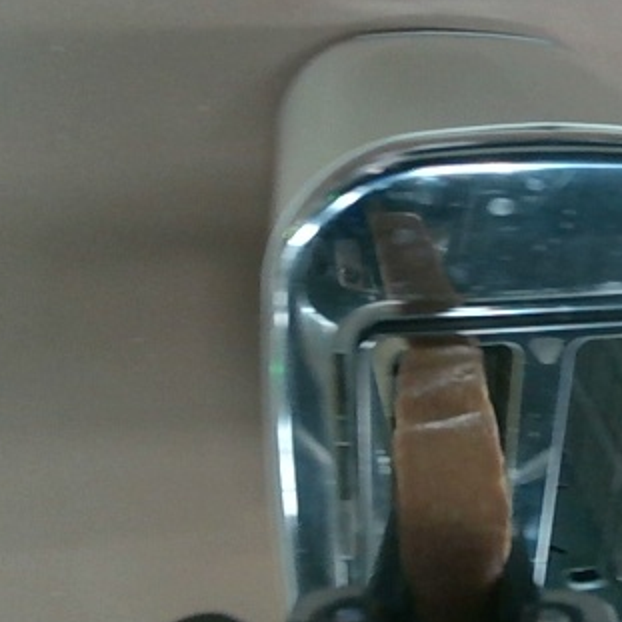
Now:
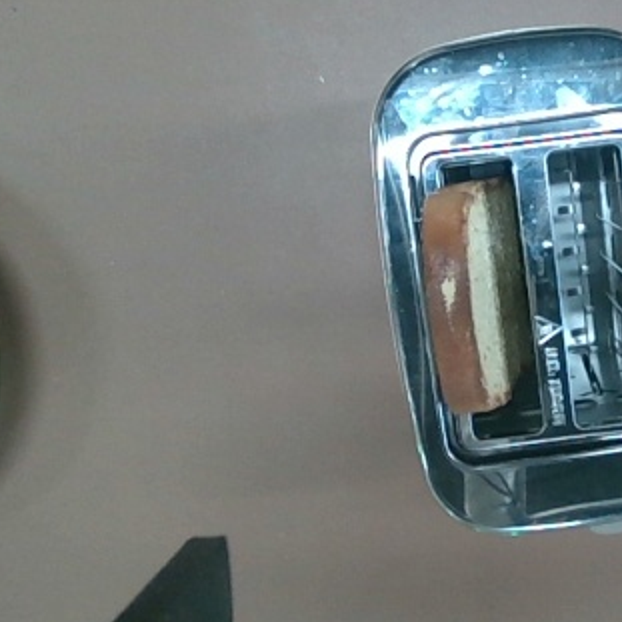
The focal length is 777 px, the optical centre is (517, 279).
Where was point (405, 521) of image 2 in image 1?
[232, 572]
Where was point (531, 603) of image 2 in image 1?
out of view
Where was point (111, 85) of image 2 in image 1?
out of view
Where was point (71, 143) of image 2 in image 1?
out of view
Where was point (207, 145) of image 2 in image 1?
out of view
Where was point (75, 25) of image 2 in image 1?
out of view
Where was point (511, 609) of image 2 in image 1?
out of view
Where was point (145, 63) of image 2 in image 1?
out of view
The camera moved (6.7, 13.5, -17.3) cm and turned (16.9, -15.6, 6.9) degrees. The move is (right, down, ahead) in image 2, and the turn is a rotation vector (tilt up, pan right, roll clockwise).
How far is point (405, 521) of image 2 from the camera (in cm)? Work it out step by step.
Match in image 1: (232, 572)
Lens distortion: small
Without the rotation = (232, 572) rotated by (-16.9, 15.6, -6.9) degrees = (483, 873)
Disparity in y = 873 - 521 = 352 px
Pixels from centre = 873 - 279 = 594 px
Depth = (focal length · move down - pixels from centre · move ahead) / disparity = (777 · 13.5 - 594 · (-17.3)) / 352 = (10489.5 - (-10276.2)) / 352 = 20765.7 / 352 = 59.0 cm
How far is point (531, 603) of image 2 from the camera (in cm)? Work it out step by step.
Match in image 1: out of view, so can't triangulate
Depth by eye ≈ 60.0 cm
